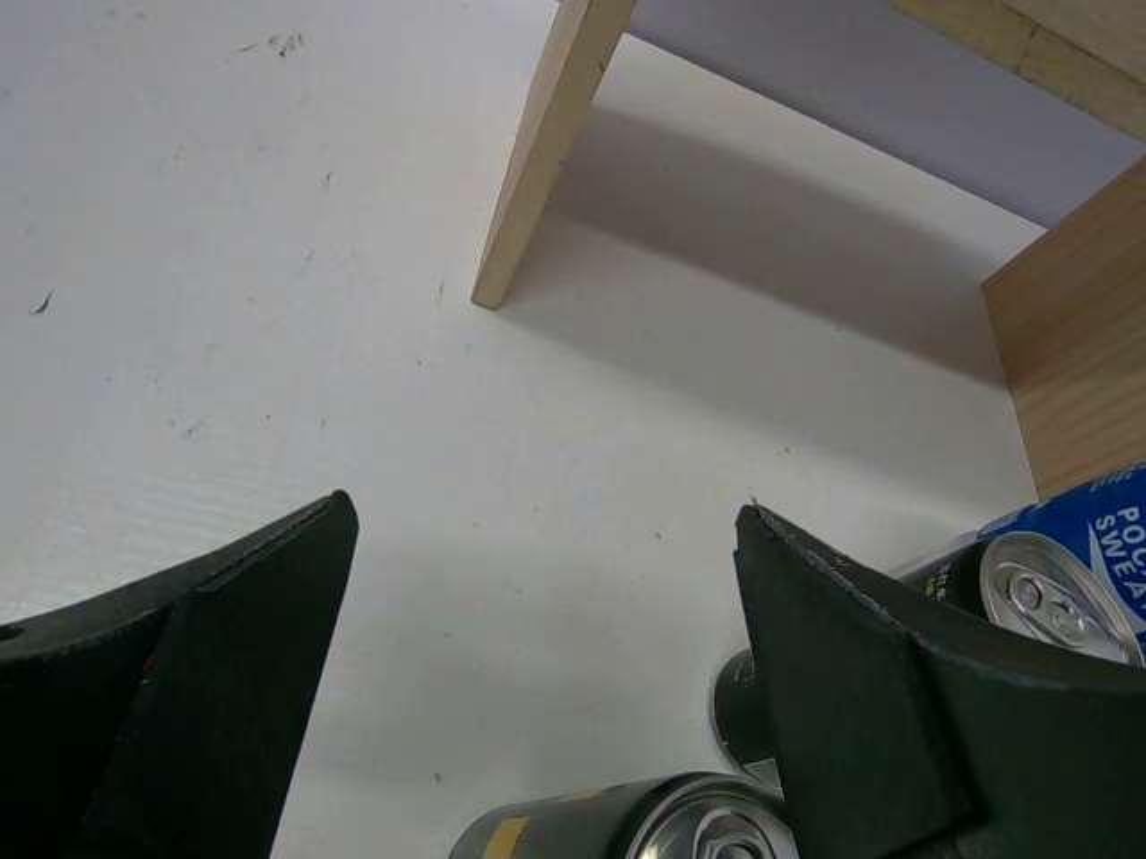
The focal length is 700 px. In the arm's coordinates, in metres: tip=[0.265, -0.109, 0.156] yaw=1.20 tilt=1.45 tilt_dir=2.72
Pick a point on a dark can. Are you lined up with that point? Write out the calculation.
Dark can: at (699, 815)
Spot straight below the gripper: (405, 670)
Gap right in the image: about 0.035 m
Gap up in the image: about -0.055 m
Image right, in the arm's axes = (cos(yaw), sin(yaw)) = (cos(1.20), sin(1.20)) = (0.362, 0.932)
Image up, in the arm's axes = (-sin(yaw), cos(yaw)) = (-0.932, 0.362)
Move = gap right * image right + gap up * image up = 0.035 * (0.362, 0.932) + (-0.055) * (-0.932, 0.362) = (0.064, 0.013) m
Goal = tip + move = (0.265, -0.109) + (0.064, 0.013) = (0.329, -0.096) m
Length of the move = sqrt(0.064^2 + 0.013^2) = 0.065 m
Lined up (within 0.02 m)? 0.065 >= 0.02, so no
